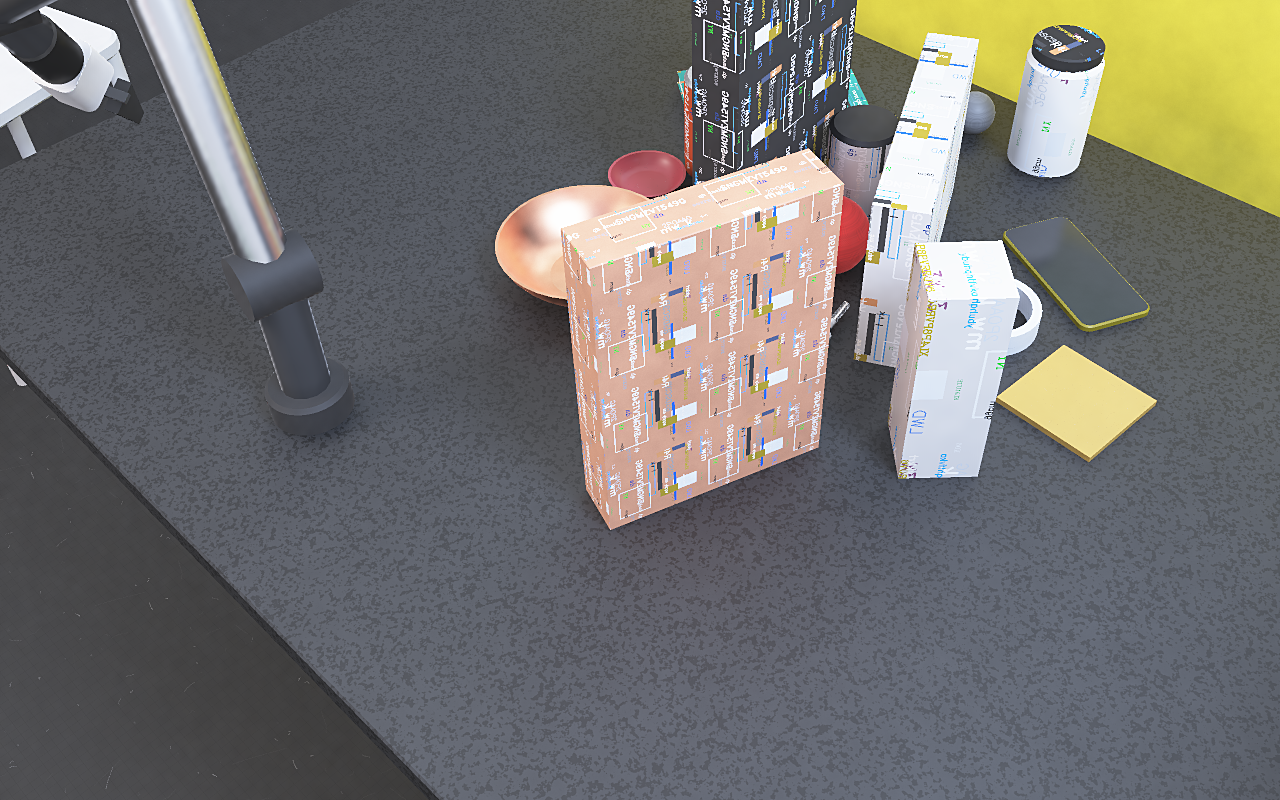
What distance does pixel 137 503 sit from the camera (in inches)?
79.41

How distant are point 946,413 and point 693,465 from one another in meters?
0.214

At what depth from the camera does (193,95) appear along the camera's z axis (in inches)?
39.23

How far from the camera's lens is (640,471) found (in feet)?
3.489

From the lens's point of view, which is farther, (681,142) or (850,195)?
(681,142)

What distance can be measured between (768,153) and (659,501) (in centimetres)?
39.5

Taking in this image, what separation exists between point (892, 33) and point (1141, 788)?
1152 millimetres

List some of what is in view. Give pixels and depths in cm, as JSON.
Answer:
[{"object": "ball", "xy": [978, 113], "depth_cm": 144.5}, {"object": "box", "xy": [950, 357], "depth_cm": 102.1}]

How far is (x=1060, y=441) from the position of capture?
3.765ft

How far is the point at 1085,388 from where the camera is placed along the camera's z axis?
118.7cm

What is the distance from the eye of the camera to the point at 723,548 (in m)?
1.081

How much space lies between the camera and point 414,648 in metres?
1.023

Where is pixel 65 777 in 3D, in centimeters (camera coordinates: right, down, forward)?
(-75.3, 49.5, 169.4)

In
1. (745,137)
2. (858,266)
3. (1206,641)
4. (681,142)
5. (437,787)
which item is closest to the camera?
(437,787)

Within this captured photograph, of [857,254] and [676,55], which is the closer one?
[857,254]

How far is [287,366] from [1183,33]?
105.5cm

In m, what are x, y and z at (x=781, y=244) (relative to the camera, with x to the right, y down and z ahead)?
(0.105, -0.115, 0.960)

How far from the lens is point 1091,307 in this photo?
125.9cm
